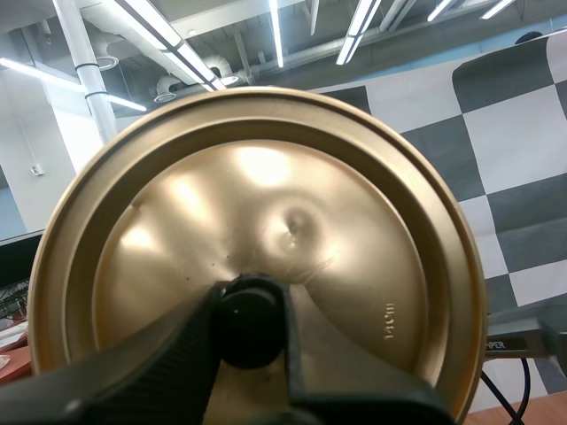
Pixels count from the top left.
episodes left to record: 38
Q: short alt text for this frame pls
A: Gold metal disc close up under strip lights
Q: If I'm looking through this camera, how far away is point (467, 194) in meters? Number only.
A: 0.65
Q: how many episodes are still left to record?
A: 38 episodes
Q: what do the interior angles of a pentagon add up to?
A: The interior angles of a pentagon add up to 540 degrees.
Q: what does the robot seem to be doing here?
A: Handling a round metal lid or pan
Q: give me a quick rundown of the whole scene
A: A round, gold-coloured metal piece with a dented surface fills most of the view, with dark blurry gripper parts in front of it. Behind it are a grey and white checkered surface and an industrial-style ceiling with pipes and bright strip lights.
